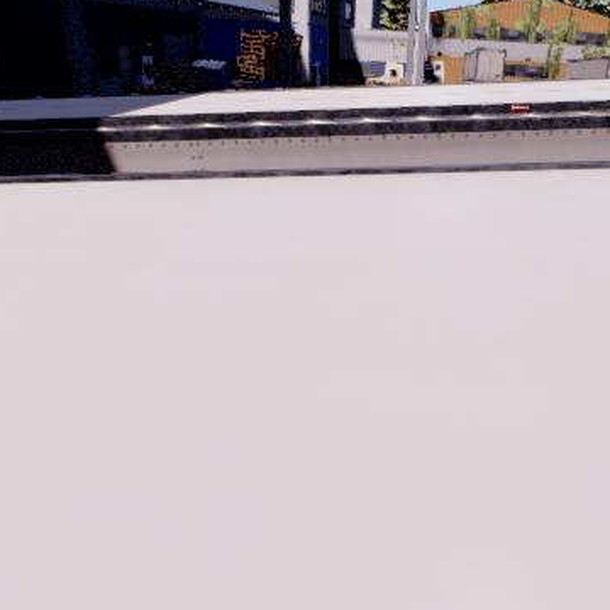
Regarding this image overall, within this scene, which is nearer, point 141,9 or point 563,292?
point 563,292

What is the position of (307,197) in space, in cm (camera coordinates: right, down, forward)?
(2, -43, 214)

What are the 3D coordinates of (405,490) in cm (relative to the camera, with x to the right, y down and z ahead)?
(14, 25, 74)

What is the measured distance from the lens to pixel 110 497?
82 centimetres

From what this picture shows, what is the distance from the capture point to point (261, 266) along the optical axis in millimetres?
1523

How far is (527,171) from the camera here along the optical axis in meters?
2.22

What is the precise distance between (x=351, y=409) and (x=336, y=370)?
121 millimetres

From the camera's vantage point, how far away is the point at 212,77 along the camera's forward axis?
1066 inches

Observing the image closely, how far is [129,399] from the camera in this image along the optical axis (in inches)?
40.5

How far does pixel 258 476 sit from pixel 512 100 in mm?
4762

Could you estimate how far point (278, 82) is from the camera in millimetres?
38401

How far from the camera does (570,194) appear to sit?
1870mm

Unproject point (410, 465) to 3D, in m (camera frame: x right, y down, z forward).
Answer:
(0.15, 0.22, 0.78)

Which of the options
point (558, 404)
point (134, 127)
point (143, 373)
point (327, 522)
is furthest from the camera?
point (134, 127)

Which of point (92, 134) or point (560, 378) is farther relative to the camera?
point (92, 134)

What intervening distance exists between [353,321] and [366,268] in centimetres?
29

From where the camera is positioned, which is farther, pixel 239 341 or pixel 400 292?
pixel 400 292

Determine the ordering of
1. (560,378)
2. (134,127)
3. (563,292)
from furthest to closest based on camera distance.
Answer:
(134,127)
(563,292)
(560,378)

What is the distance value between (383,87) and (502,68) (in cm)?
4659

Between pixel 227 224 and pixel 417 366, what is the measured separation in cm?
110

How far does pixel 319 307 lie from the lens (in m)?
1.26

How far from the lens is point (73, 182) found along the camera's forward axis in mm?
2740

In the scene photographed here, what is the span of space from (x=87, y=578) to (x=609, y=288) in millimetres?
1111
